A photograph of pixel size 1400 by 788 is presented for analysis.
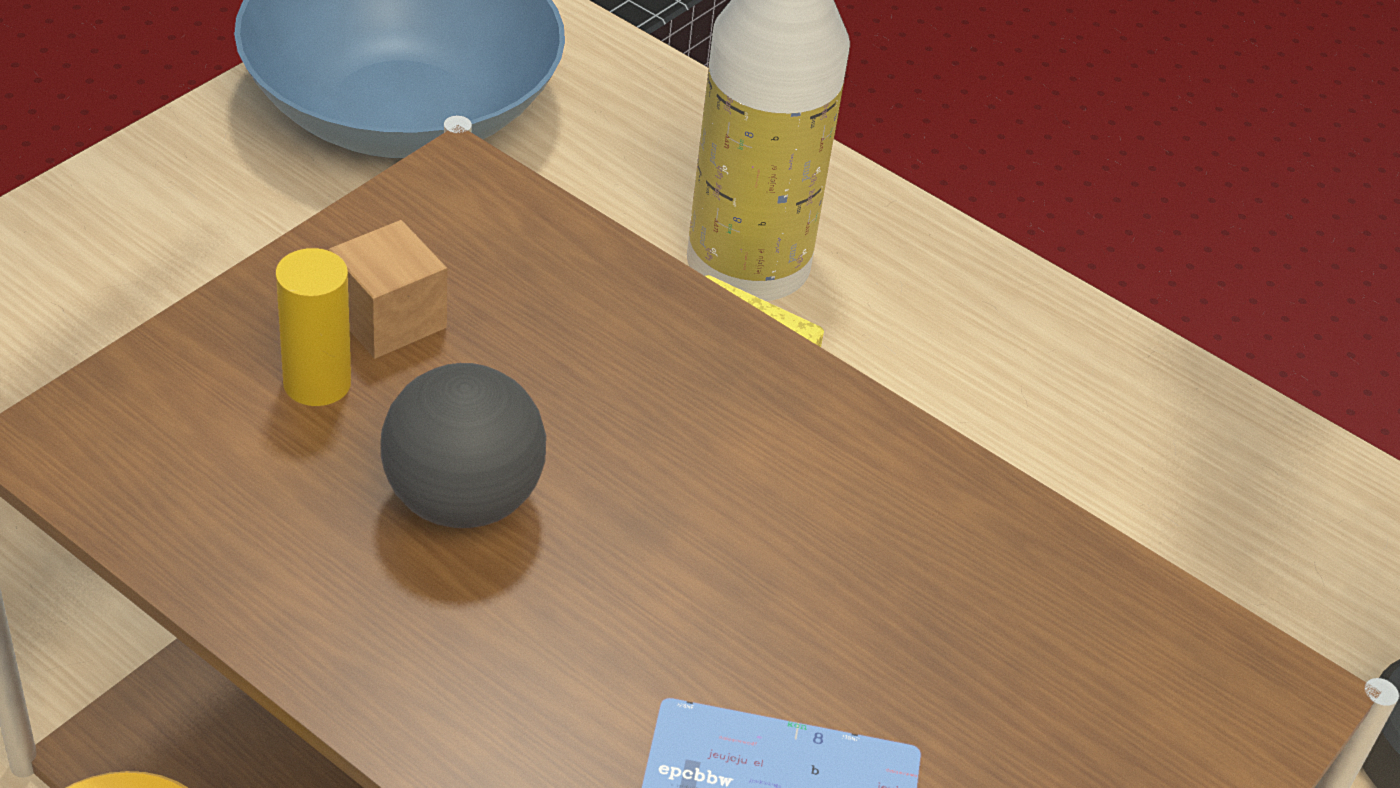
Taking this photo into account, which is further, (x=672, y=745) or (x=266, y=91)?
(x=266, y=91)

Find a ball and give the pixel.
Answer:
[463,445]

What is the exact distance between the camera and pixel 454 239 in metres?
0.85

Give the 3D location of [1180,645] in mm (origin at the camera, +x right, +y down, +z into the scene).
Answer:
(166, 87, 734)

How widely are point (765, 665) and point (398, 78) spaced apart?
615 millimetres

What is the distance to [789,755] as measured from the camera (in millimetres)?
686

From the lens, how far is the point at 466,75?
1.23 meters

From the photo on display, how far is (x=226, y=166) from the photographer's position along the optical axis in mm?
1164

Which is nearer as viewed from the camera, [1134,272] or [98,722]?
[98,722]

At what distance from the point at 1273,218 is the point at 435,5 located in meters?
1.58

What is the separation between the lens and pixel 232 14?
267.1cm

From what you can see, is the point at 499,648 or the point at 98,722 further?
the point at 98,722

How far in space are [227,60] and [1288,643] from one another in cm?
208.2

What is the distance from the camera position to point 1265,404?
1.11 metres

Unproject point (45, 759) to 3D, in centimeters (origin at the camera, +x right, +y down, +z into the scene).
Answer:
(-27.1, 15.1, 87.9)

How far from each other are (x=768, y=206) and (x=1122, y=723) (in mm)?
437

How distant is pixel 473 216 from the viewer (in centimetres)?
85.7

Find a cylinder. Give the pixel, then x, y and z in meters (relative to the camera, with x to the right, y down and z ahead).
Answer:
[314,326], at (-0.135, -0.024, 0.747)

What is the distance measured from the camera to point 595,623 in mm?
717
